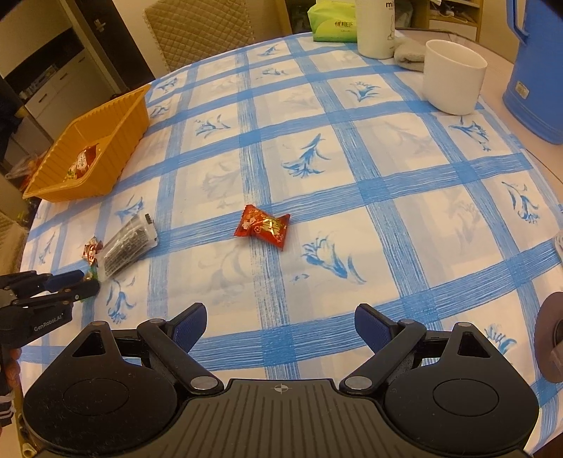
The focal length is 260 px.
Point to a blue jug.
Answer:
(538, 70)

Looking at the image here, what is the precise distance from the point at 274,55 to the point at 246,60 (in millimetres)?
60

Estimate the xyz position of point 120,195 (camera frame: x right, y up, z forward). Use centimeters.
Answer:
(-22.5, 6.8, 31.5)

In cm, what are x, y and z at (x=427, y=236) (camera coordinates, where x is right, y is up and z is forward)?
(12.6, 0.7, 20.2)

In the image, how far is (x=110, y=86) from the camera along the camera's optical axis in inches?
86.59

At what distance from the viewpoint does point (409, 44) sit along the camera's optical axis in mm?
317

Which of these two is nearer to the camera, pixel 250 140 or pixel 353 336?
pixel 353 336

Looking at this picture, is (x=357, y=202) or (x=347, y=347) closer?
(x=347, y=347)

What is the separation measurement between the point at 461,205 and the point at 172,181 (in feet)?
1.053

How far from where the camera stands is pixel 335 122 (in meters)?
0.287

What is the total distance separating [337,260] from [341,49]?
42.8 centimetres

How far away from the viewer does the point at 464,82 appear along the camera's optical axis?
209 mm

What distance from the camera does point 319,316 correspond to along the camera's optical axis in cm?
19.4

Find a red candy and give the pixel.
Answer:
(264, 225)

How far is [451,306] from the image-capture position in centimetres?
17.2

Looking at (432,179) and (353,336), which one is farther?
(432,179)

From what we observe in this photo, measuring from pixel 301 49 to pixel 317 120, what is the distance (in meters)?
0.258

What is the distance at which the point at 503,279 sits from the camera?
6.56 inches

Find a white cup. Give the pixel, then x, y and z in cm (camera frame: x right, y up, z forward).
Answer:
(454, 81), at (20.4, 19.1, 21.6)

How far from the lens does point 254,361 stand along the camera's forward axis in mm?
188
